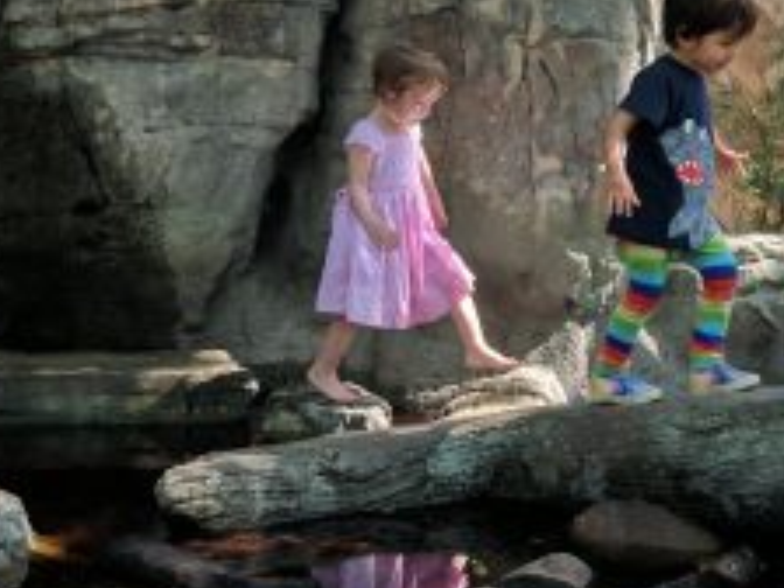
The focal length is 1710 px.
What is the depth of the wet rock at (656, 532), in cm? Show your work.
Edges: (571, 525), (721, 551)
Physical span ≈ 38.4 cm
Span in the image = √((721 - 571)² + (551 - 525)²) = 152 px
Depth = focal length × physical span / span in the image = 1710 × 38.4 / 152 = 432.0 cm
